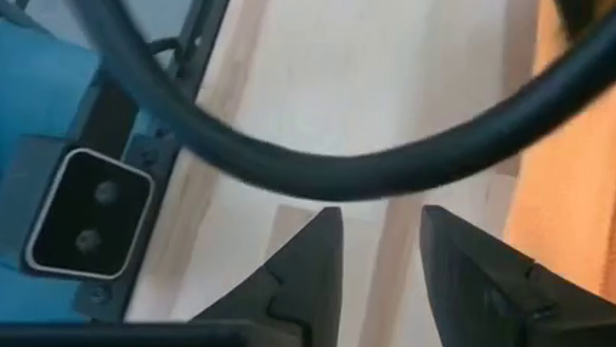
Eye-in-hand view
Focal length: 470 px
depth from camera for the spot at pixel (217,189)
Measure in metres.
0.19 m
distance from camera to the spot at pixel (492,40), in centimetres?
17 cm
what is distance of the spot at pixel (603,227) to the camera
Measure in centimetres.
14 cm
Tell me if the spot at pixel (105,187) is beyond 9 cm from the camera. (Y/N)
Y
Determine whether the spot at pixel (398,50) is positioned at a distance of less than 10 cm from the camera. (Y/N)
N
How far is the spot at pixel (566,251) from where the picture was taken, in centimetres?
14 cm
